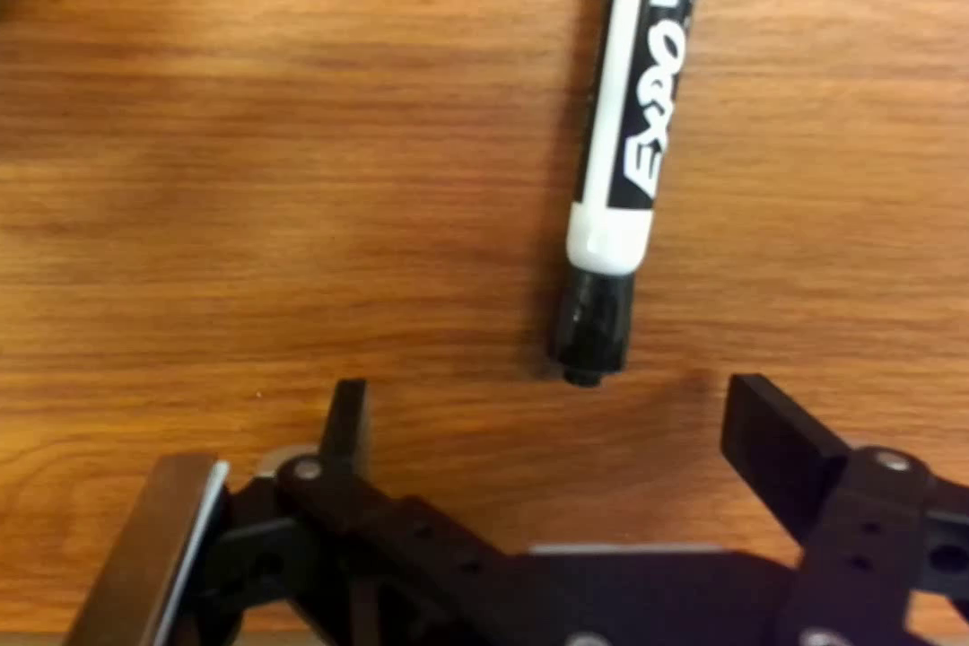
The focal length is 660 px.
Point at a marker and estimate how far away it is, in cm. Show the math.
Pixel: (619, 171)
Edges: (579, 183), (656, 196)
Apparent span = sqrt((656 - 579)**2 + (196 - 183)**2) = 78 px
Actual span ~ 1.7 cm
Depth = focal length * actual span / apparent span = 660 * 1.7 / 78 = 14.4 cm
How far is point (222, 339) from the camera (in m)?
0.16
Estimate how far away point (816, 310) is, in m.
0.16
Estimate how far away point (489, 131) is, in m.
0.15
